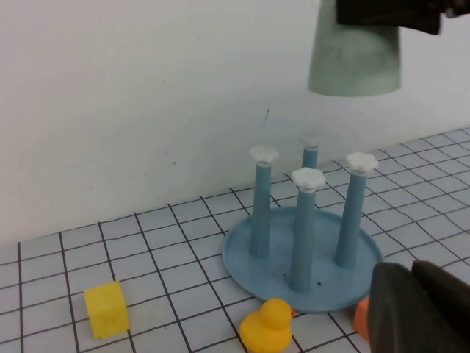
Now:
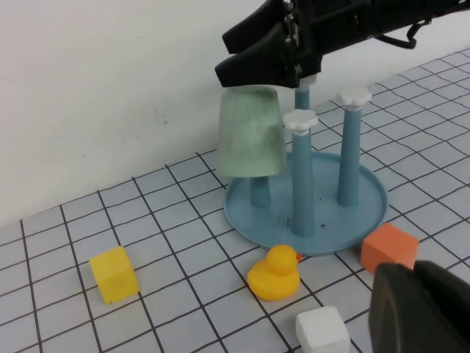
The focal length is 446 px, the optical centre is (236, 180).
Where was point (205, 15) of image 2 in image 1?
[226, 68]
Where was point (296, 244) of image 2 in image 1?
[291, 299]
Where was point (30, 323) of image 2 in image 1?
[15, 349]
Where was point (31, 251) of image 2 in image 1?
[25, 276]
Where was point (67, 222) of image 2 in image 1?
[65, 250]
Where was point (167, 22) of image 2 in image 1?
[190, 70]
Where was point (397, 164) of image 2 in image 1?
[395, 231]
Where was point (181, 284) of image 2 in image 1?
[171, 327]
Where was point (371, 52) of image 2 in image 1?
[377, 120]
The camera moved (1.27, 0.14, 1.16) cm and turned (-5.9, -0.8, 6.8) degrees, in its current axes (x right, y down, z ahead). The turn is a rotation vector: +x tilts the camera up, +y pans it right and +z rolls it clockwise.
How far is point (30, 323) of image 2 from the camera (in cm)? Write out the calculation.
Match in image 1: (15, 349)
Lens distortion: small
With the camera's turn undone = (15, 349) rotated by (5.9, 0.8, -6.8) degrees = (48, 321)
Parallax in x = 48 - 30 = 18 px
Pixels from centre = 48 - 236 = -188 px
Depth = (focal length * move right - pixels from centre * move ahead) / parallax = (446 * 1.27 - (-188) * 1.16) / 18 = (566.42 - (-218.08)) / 18 = 784.5 / 18 = 43.6 cm
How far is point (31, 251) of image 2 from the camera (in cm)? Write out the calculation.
Match in image 1: (25, 276)
Lens distortion: small
With the camera's turn undone = (25, 276) rotated by (5.9, 0.8, -6.8) degrees = (46, 252)
Parallax in x = 46 - 31 = 15 px
Pixels from centre = 46 - 236 = -190 px
Depth = (focal length * move right - pixels from centre * move ahead) / parallax = (446 * 1.27 - (-190) * 1.16) / 15 = (566.42 - (-220.4)) / 15 = 786.82 / 15 = 52.5 cm
